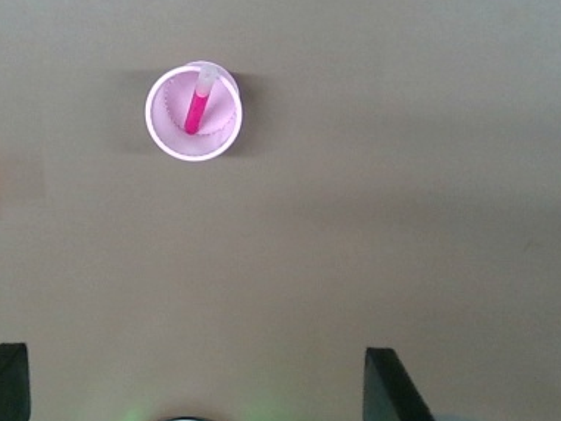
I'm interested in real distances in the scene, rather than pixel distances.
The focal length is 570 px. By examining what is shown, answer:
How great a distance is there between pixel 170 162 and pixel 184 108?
0.07 meters

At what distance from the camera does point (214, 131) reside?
61.3 centimetres

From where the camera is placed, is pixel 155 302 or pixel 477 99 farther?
pixel 155 302

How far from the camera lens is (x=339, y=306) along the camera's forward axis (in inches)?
27.54

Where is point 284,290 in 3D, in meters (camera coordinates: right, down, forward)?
(0.004, 0.094, 0.690)

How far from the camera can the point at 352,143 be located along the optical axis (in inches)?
25.13

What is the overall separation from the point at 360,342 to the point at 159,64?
0.41 metres

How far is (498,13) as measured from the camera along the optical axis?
0.60m

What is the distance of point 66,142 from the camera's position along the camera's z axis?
24.49 inches

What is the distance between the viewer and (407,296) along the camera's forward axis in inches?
27.54

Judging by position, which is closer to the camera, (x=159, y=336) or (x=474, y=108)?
(x=474, y=108)

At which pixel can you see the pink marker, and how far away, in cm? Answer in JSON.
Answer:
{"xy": [198, 111], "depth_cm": 57.8}

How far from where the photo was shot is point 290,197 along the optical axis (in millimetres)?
655

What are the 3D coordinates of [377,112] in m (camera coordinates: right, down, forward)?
(0.105, -0.108, 0.629)

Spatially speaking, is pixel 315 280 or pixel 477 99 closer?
pixel 477 99

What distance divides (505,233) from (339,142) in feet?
0.73

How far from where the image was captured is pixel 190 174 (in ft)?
2.10

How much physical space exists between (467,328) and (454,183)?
18.4 cm
